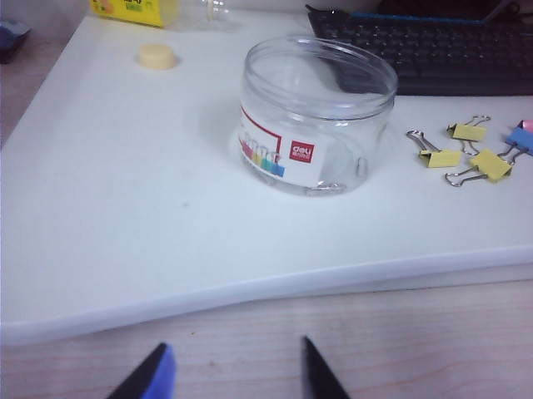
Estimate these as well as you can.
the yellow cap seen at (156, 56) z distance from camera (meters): 0.355
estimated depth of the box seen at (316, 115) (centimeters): 21.2
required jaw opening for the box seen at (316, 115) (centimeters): 9.1
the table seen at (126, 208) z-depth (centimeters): 22.1
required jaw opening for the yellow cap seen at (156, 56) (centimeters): 3.3
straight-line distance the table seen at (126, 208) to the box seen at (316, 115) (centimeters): 12.2
